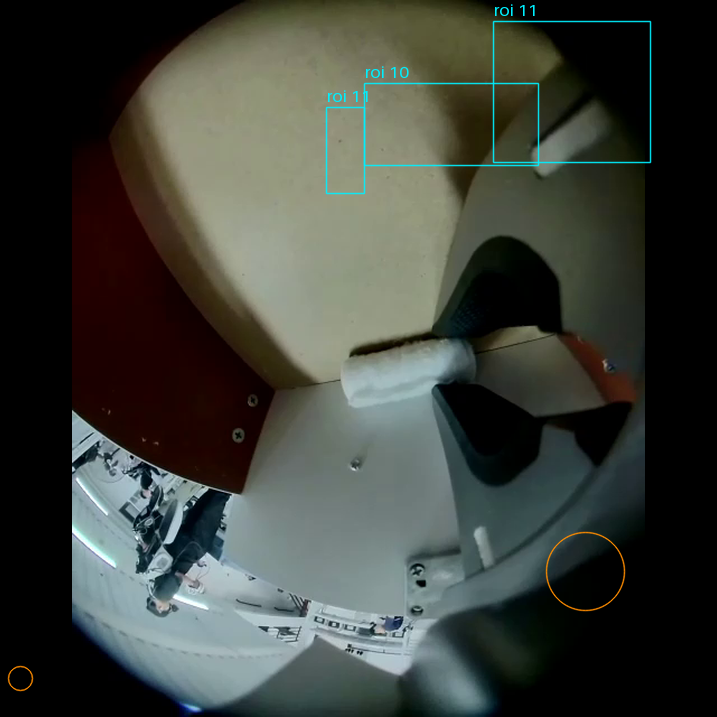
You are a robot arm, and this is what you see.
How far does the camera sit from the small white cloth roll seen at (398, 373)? Close to 0.102 metres.
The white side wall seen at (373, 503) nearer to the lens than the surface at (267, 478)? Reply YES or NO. YES
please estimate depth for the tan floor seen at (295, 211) It's 0.059 metres away.
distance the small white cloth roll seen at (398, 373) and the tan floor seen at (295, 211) My estimate is 0.102 metres.
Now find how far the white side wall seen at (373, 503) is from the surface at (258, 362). About 0.134 metres, straight-line.
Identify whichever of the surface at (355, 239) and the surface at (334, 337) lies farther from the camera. The surface at (334, 337).
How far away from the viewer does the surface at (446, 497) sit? The camera is 0.066 metres from the surface at (446, 497).
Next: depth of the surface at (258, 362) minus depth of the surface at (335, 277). The gap is 0.052 metres.
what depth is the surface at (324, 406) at Somewhere near 0.132 metres.
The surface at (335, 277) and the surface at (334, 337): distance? Approximately 0.041 metres.
